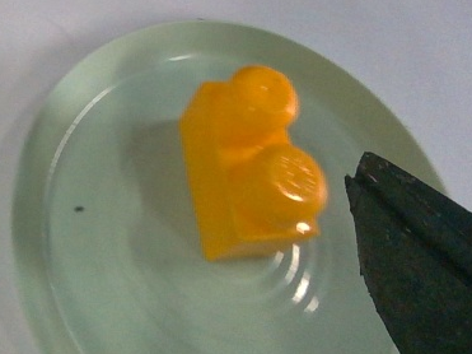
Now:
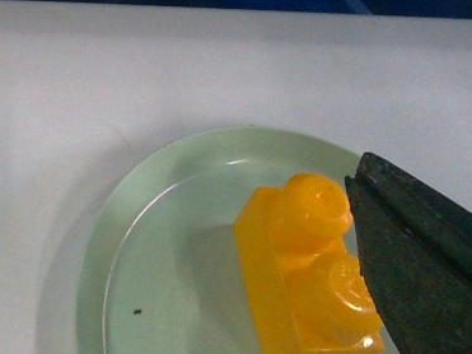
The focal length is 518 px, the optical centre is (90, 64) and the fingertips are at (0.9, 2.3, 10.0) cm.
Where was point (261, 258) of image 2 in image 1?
[205, 152]
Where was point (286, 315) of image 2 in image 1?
[226, 205]
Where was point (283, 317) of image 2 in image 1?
[222, 208]
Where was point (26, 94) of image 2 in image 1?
out of view
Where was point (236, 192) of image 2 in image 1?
[182, 88]
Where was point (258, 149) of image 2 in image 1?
[206, 44]
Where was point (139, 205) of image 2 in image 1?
[82, 103]
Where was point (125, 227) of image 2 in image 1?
[67, 125]
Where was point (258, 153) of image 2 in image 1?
[206, 48]
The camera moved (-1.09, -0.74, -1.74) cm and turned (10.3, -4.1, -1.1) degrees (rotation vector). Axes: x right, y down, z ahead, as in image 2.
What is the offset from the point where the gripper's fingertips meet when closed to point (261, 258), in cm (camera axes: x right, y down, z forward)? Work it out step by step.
Same point in image 1: (205, 152)
Lens distortion: small, but there's too little parallax to triangulate reliably
Depth ≈ 20.0 cm
Right of the camera = (x - centre x) · depth / focal length = (261 - 90) · 20.0 / 518 = 6.6 cm
Down from the camera = (y - centre y) · depth / focal length = (258 - 64) · 20.0 / 518 = 7.5 cm
Offset = (right, down, depth) - fingertips = (6.6, 7.5, 20.0) - (0.9, 2.3, 10.0) = (5.7, 5.2, 10.0) cm
Between the fingers? no
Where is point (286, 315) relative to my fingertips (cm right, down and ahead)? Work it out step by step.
Same point in image 1: (226, 205)
Lens distortion: small, but there's too little parallax to triangulate reliably
Depth ≈ 17.7 cm
Right of the camera ≈ 6.8 cm
Down from the camera ≈ 8.7 cm
Offset = (right, down, depth) - fingertips = (6.8, 8.7, 17.7) - (0.9, 2.3, 10.0) = (5.9, 6.4, 7.7) cm
Between the fingers? no
